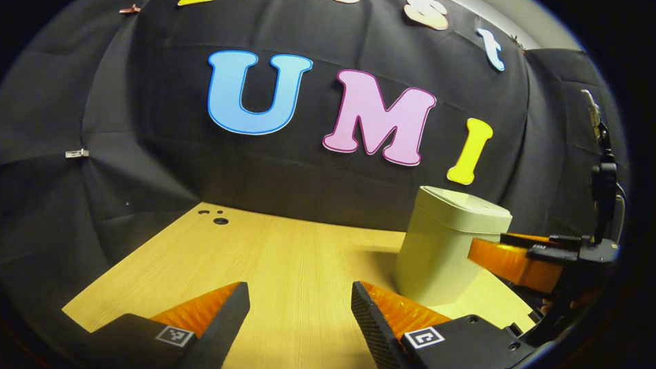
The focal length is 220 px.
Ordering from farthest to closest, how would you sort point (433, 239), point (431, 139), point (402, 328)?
point (431, 139) → point (433, 239) → point (402, 328)

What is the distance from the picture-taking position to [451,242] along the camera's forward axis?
360 millimetres

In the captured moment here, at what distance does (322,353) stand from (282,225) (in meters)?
0.54

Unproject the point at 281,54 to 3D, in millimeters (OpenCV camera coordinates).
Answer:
(-130, -466, 565)

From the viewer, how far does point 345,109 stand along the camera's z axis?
668mm

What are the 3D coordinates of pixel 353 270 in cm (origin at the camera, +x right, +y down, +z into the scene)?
(7.6, 26.6, 56.1)

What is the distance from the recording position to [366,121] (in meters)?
0.69

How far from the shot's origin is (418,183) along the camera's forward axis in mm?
768

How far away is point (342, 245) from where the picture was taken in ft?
2.28

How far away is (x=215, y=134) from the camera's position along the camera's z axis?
0.63 m

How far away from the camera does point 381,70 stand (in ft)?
2.06

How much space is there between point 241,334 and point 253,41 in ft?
2.82

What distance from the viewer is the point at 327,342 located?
29.6cm

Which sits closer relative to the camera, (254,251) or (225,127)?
(254,251)

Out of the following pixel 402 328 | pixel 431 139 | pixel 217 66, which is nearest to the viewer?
pixel 402 328

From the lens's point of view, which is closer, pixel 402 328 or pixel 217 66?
pixel 402 328

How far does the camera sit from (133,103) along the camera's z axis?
0.48m

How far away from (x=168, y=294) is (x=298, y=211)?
557mm

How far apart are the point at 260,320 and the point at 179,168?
2.100 ft

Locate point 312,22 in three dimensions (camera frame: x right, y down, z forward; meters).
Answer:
(-0.023, -0.604, 0.533)

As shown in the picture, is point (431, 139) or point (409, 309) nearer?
point (409, 309)

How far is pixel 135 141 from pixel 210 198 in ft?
1.27

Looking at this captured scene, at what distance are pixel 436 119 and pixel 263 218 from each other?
76.0 cm
